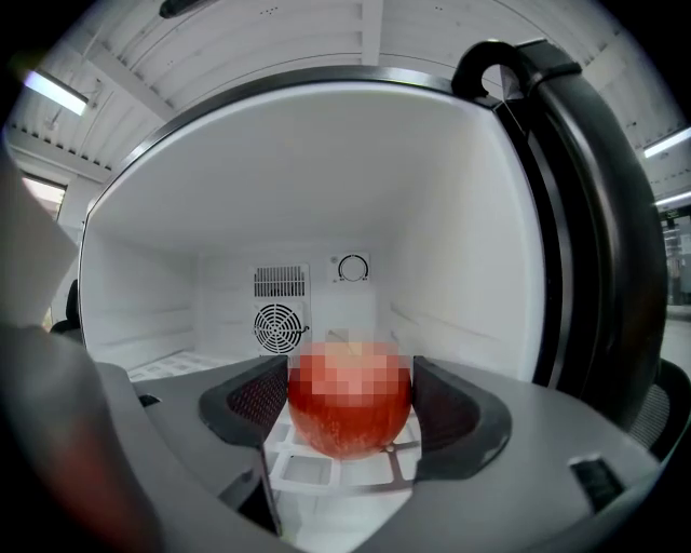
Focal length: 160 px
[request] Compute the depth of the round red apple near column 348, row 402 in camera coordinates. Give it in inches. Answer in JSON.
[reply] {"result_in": 2.8}
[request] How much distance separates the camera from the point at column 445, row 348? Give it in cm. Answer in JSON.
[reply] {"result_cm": 9.3}
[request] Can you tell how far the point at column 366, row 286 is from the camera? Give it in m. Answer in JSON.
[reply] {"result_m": 0.242}
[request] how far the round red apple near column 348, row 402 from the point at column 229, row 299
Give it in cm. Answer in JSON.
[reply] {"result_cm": 26.9}
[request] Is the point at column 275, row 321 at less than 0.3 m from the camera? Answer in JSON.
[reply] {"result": true}
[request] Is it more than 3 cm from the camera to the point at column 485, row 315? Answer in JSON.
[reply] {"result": true}
